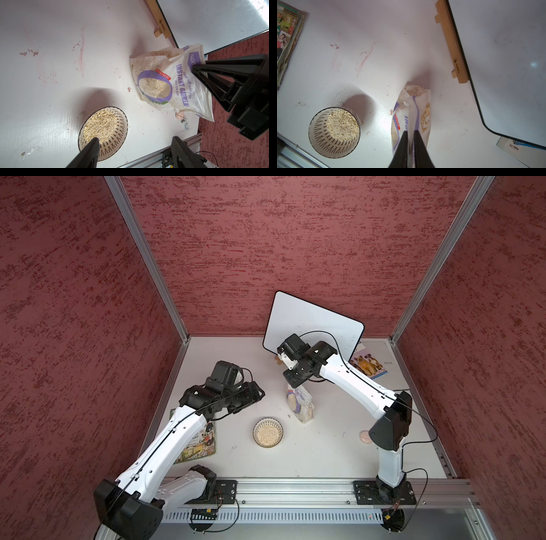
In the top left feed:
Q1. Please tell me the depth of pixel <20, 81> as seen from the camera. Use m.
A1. 0.191

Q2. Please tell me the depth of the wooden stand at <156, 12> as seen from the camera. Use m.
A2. 0.303

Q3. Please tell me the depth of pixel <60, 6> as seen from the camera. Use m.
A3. 0.216

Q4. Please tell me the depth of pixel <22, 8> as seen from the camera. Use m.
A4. 0.185

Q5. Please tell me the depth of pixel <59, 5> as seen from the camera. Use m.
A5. 0.214

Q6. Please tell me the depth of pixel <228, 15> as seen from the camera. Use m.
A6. 0.285

